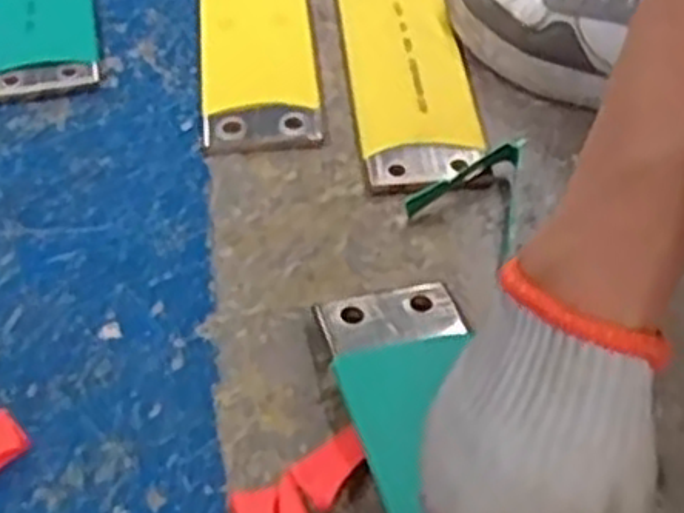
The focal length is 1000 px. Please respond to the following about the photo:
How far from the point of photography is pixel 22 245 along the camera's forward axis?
592mm

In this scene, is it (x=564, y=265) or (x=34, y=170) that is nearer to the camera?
(x=564, y=265)

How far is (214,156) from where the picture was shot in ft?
2.118

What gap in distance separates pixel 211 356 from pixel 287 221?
0.106 meters

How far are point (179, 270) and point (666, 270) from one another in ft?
1.027

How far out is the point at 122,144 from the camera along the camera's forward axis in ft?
2.135

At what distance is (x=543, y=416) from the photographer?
0.352 m

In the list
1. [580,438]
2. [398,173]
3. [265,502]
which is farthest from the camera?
[398,173]

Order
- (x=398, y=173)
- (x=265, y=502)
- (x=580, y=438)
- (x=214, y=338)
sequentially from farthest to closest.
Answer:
(x=398, y=173) → (x=214, y=338) → (x=265, y=502) → (x=580, y=438)

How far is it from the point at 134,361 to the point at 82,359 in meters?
0.029

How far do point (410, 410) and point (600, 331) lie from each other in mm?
182

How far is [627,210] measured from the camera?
0.346 metres

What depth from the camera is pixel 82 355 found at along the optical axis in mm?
546

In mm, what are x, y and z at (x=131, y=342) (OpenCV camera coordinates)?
(-116, 47, 551)

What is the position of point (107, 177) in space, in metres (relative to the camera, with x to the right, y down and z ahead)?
(-0.149, -0.050, 0.630)

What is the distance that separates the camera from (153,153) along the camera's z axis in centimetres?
64.5

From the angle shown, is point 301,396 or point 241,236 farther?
point 241,236

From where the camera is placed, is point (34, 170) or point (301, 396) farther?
point (34, 170)

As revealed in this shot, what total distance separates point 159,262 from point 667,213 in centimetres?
32.8

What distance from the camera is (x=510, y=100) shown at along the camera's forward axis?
683 mm

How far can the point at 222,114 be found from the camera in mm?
657

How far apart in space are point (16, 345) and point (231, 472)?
14.4 cm

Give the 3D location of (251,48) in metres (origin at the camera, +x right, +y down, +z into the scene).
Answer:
(-0.064, -0.148, 0.705)
